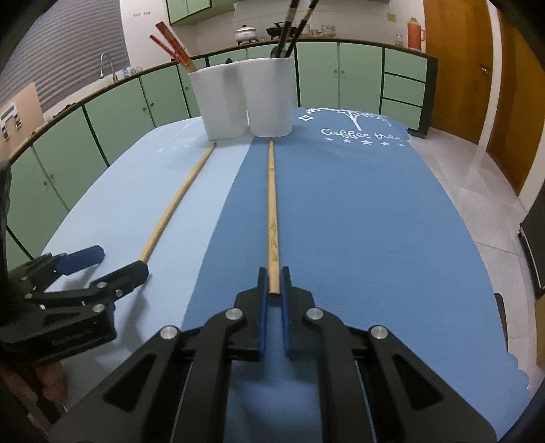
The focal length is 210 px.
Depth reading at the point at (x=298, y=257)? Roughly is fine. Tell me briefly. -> 15 cm or so.
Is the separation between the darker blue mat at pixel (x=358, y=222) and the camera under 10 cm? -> no
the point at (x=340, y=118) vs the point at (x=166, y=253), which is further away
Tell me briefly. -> The point at (x=340, y=118) is the more distant one.
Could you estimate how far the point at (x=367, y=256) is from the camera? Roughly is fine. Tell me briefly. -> Estimated at 14 cm.
